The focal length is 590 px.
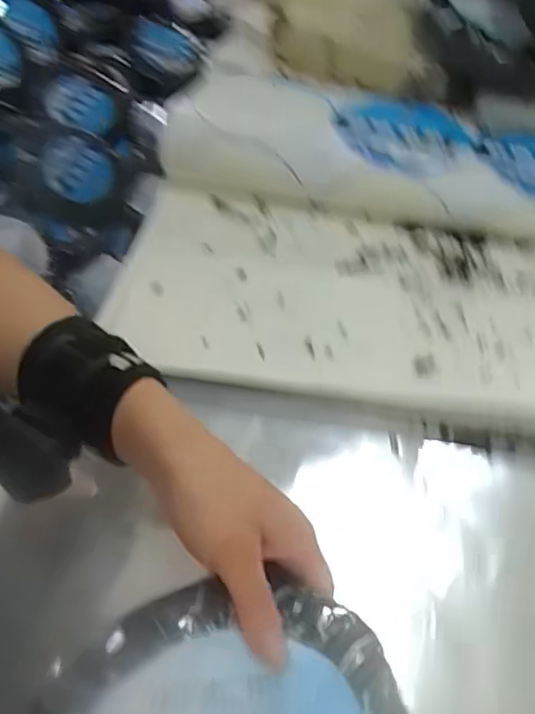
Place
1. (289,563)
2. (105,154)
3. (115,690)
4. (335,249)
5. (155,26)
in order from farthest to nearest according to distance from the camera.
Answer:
1. (155,26)
2. (105,154)
3. (335,249)
4. (289,563)
5. (115,690)

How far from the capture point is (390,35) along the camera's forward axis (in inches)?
24.68

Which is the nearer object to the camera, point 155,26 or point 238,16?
point 238,16

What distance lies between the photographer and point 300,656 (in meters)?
0.302

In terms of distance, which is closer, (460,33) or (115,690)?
(115,690)

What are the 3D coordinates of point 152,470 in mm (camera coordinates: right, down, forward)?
(-60, 61, 330)

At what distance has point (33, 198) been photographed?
48.72 inches

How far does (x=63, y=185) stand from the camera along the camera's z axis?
1242mm

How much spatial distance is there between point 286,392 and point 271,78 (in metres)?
0.380

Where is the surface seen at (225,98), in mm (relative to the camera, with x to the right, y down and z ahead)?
(-39, -264, 606)

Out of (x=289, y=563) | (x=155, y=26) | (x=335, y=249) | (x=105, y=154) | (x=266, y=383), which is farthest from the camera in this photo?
(x=155, y=26)

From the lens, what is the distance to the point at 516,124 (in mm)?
582

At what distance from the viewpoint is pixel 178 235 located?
0.555 metres

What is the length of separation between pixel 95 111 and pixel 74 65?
0.402 feet

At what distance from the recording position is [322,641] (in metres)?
0.309

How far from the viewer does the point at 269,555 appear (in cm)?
31.6

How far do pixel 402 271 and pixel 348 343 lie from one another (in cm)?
9.2

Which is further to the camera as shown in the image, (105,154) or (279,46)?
(105,154)

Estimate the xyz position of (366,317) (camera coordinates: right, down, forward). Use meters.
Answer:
(0.088, -0.034, 0.496)

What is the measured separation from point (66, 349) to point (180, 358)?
0.139 m

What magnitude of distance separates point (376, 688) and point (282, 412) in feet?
0.673

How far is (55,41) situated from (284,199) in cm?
107.6

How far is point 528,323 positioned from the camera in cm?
47.5
